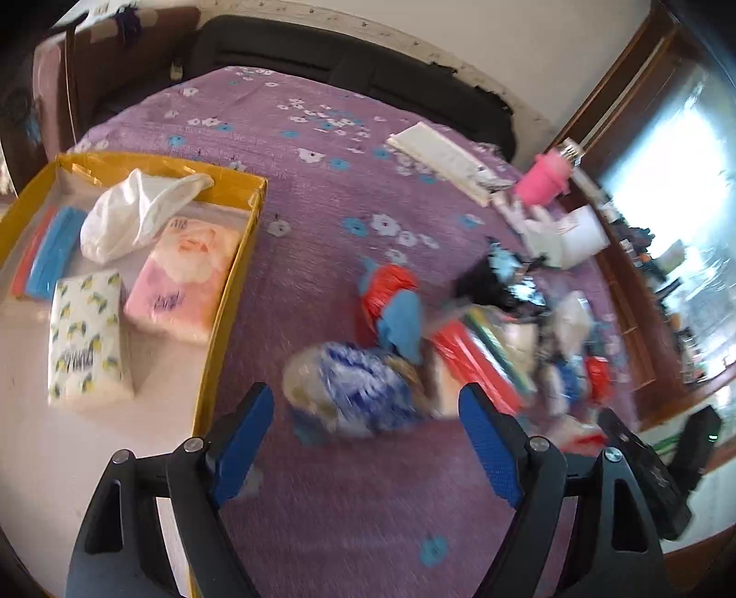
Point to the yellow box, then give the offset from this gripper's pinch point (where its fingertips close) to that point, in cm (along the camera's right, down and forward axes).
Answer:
[230, 295], offset (-7.0, -4.2, 0.5)

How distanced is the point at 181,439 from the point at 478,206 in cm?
44.8

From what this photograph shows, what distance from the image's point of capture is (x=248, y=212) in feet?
0.64

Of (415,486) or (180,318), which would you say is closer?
(180,318)

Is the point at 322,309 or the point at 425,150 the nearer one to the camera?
the point at 322,309

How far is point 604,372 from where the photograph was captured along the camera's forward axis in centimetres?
25.3

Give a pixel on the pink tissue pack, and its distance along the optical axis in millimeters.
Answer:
(184, 281), 132 millimeters

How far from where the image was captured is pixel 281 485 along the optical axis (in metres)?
0.12

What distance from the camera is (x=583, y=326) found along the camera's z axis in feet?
0.78

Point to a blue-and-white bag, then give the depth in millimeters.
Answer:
(354, 391), 143 millimeters

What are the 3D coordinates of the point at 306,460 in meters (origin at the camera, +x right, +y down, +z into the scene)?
(-0.033, 0.083, 0.137)

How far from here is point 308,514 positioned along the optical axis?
120 millimetres

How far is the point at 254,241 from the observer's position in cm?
18.6

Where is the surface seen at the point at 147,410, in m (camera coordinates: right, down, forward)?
(-0.116, 0.053, 0.109)

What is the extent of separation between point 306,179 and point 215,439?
24.7 cm

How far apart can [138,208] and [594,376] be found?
468 mm

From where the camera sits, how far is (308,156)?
26.6 cm

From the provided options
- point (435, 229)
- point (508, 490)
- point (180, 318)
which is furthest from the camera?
point (435, 229)

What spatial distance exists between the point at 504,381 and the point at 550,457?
0.12 m

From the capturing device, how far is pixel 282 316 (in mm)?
177

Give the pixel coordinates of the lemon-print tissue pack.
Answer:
(88,341)
